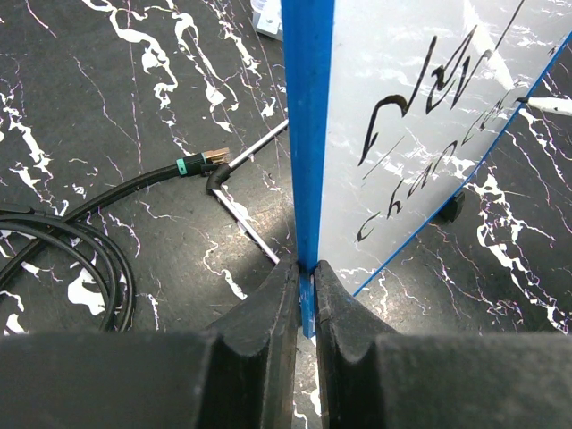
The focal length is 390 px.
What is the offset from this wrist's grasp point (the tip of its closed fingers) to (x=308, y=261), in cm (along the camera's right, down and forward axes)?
(0.0, -0.4, -2.0)

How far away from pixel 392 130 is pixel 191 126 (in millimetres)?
259

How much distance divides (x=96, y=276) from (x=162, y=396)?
11.15 inches

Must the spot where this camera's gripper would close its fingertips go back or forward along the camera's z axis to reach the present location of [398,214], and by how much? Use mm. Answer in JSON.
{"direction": "forward", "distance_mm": 41}

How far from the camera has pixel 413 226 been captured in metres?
0.25

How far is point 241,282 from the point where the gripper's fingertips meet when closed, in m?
0.17

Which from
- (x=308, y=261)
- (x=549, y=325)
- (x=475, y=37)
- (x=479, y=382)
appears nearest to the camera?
(x=479, y=382)

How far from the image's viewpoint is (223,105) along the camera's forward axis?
0.34 meters

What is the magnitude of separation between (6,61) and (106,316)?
22.1cm

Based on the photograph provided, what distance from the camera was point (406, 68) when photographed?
0.08 meters

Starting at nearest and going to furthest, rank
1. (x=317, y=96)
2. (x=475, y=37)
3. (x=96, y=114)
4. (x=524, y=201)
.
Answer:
(x=317, y=96)
(x=475, y=37)
(x=96, y=114)
(x=524, y=201)

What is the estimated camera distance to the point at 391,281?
0.33m

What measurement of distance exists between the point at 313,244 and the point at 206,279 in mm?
206

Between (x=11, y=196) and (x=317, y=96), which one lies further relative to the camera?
(x=11, y=196)

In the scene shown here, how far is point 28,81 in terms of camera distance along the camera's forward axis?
0.32 meters

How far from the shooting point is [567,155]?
0.40 m

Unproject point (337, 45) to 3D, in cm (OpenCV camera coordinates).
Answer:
(0.8, -2.7, 6.1)

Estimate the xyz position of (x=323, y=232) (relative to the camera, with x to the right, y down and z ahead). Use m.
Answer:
(0.012, 0.006, 0.122)

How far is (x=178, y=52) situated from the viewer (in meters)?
0.35

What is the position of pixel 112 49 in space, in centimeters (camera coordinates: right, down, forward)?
(-14.7, -14.0, 33.7)

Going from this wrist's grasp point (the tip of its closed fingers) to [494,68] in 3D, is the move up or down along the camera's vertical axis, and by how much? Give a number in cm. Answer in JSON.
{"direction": "up", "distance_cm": 7.4}

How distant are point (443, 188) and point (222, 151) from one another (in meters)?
0.18

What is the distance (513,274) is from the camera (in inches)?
14.00

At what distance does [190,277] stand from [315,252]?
200 mm

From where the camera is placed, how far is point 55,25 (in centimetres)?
33.3

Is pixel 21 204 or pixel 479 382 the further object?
pixel 21 204
